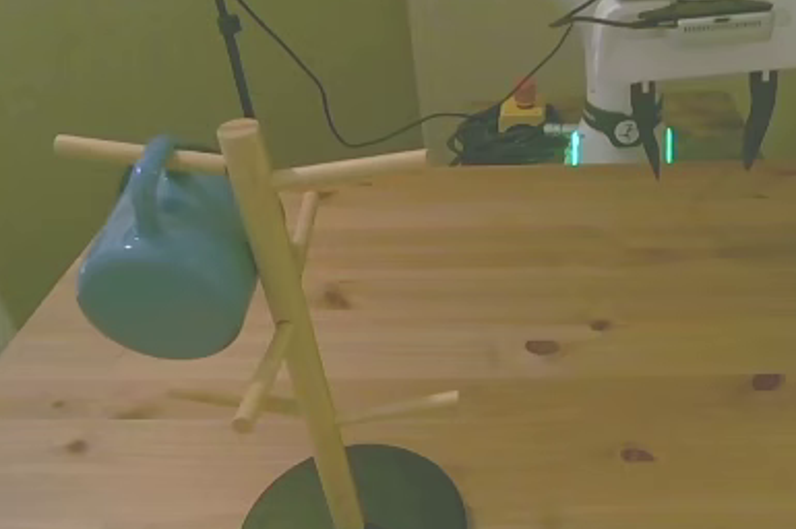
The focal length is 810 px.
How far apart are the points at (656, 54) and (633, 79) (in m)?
0.029
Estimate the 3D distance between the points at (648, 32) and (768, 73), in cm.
11.7
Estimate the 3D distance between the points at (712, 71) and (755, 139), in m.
0.083
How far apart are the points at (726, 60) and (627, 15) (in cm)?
9.9
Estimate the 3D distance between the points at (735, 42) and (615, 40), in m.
0.104
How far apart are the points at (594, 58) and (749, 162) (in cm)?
18.0
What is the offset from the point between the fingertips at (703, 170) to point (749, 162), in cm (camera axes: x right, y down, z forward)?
3.9, -0.7, -1.6
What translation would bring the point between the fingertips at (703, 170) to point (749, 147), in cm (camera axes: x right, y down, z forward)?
3.7, -2.0, -2.2
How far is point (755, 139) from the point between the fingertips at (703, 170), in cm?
5.6
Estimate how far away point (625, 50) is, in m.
0.708
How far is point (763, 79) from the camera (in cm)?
72.6
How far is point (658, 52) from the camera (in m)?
0.708
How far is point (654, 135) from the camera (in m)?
0.751
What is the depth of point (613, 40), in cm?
70.1
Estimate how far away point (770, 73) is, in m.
0.723
